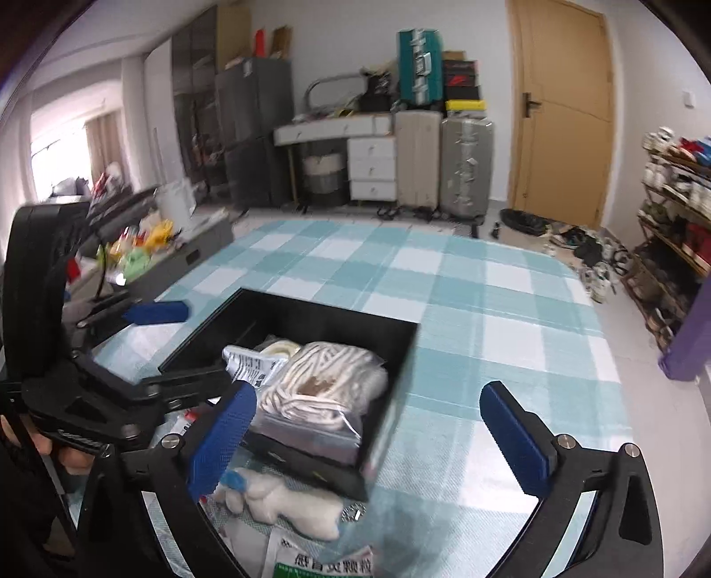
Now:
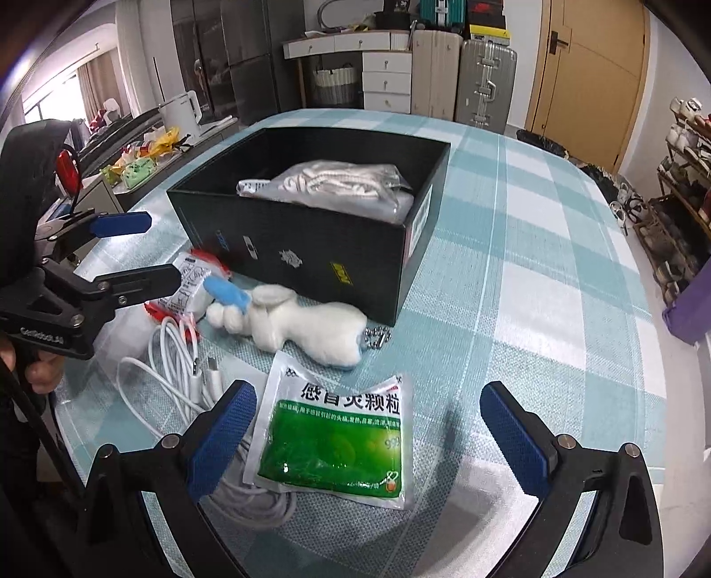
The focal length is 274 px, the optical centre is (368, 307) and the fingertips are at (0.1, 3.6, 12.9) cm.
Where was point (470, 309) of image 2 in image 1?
[436, 480]
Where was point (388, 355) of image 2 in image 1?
[363, 525]
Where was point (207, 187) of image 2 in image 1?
[194, 362]
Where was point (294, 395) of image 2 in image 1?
[289, 562]
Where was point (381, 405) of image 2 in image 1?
[355, 569]
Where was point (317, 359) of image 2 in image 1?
[305, 533]
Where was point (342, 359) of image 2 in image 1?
[324, 537]
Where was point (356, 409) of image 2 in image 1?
[336, 573]
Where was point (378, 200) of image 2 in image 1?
[342, 429]
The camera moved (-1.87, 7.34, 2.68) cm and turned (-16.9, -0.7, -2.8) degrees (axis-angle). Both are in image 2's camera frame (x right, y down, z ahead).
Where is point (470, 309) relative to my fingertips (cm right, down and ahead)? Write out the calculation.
Match in image 1: (436, 480)
Lens distortion: too large to triangulate
Estimated depth ~ 16.8 cm
Right of the camera ~ 6.5 cm
Down from the camera ~ 0.1 cm
Offset = (right, down, depth) - fingertips = (6.5, 0.1, 16.8) - (0.1, 3.6, 12.9) = (6.4, -3.5, 3.9) cm
Between the fingers? no
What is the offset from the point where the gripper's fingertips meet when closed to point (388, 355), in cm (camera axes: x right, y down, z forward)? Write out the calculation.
Match in image 1: (363, 525)
Lens distortion: too large to triangulate
Estimated depth ~ 15.2 cm
Right of the camera = (x - centre x) * depth / focal length = (388 - 368) * 15.2 / 274 = 1.1 cm
Down from the camera = (y - centre y) * depth / focal length = (355 - 307) * 15.2 / 274 = 2.7 cm
Offset = (right, down, depth) - fingertips = (1.1, 2.7, 15.2) - (0.1, 3.6, 12.9) = (1.0, -0.9, 2.3) cm
Between the fingers? no
